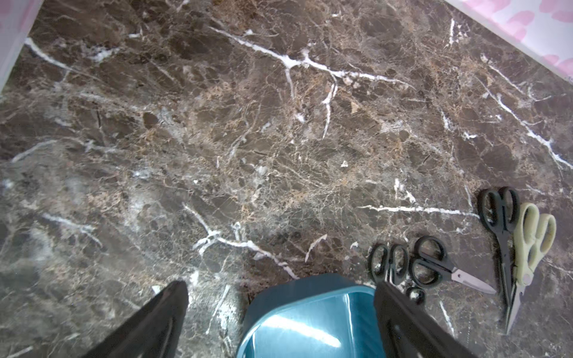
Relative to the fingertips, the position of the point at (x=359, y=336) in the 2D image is lower.
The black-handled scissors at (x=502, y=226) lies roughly 40 centimeters from the fingertips.
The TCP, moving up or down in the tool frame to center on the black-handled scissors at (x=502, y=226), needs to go 11 centimeters down.
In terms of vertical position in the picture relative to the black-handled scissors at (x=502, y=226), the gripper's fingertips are further down.
